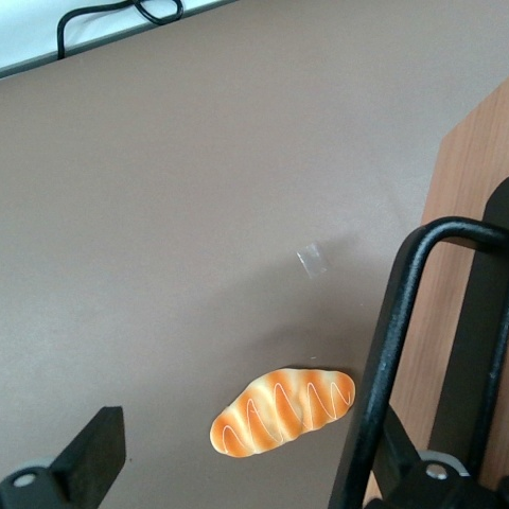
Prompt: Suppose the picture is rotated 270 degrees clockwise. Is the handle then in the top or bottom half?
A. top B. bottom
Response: A

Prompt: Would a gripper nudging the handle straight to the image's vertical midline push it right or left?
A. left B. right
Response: A

